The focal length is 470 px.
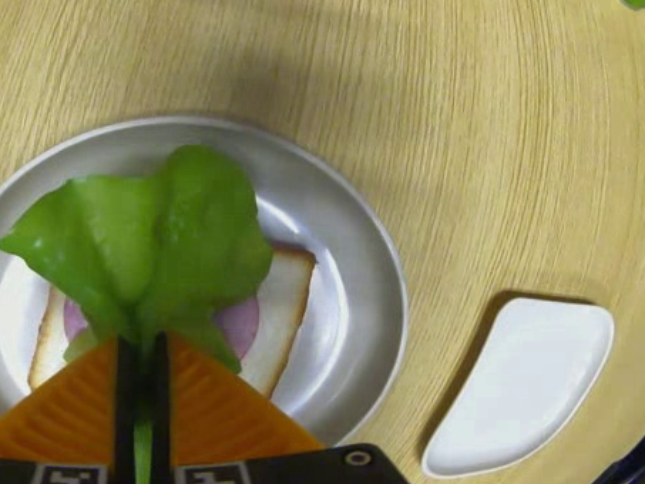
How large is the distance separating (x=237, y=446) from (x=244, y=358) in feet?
0.344

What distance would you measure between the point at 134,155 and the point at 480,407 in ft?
0.845

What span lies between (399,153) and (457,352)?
130 millimetres

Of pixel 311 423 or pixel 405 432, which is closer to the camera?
pixel 311 423

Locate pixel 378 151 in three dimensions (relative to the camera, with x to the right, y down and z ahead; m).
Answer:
(0.029, -0.050, 0.230)

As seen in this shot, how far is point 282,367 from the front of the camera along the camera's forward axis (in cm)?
20.7

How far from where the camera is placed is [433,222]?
242 mm

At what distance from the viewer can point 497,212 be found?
0.253 meters

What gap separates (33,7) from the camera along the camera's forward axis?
17.5cm

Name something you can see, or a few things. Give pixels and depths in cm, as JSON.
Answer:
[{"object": "leafy greens", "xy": [147, 242], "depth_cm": 14.8}, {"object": "bread", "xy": [278, 316], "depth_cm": 20.2}, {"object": "grey plate", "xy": [353, 249], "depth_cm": 21.2}]

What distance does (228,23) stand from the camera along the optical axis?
0.673 ft

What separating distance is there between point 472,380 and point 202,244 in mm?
191

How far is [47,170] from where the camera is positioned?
16.5 cm

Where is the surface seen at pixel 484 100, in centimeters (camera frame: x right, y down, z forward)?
(9.8, -8.3, 24.7)

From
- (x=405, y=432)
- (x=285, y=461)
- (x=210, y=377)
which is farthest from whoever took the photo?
(x=405, y=432)

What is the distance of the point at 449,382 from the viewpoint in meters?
0.255

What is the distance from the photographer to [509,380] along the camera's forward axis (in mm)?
267
